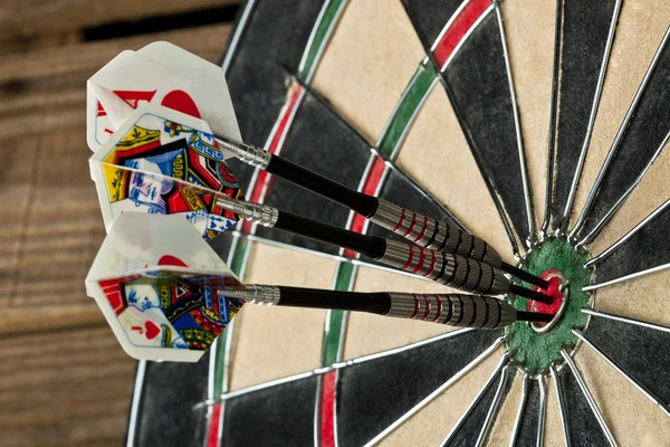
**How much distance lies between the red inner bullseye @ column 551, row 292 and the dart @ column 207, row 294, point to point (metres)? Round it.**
Roughly 0.10 m

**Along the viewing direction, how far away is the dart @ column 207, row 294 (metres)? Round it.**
Roughly 0.50 m

